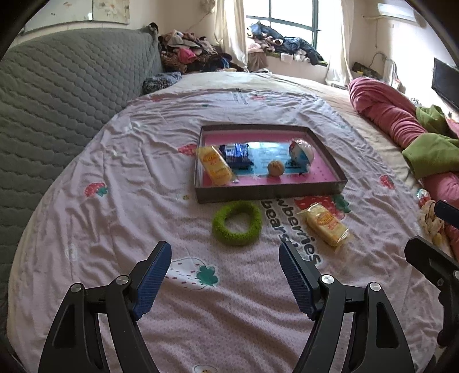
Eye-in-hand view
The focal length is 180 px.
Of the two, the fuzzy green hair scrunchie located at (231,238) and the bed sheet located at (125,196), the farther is the bed sheet.
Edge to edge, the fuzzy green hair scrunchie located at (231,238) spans 7.3 centimeters.
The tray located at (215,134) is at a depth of 45.1 centimeters.
